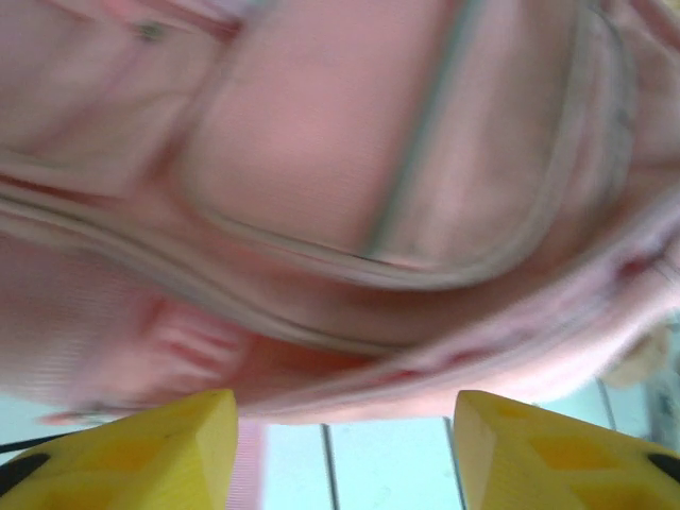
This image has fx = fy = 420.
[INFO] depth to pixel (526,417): 0.077 metres
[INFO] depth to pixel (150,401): 0.118 metres
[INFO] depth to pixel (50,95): 0.130 metres
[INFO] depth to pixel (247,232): 0.116 metres
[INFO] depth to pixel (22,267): 0.119 metres
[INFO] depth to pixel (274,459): 0.246 metres
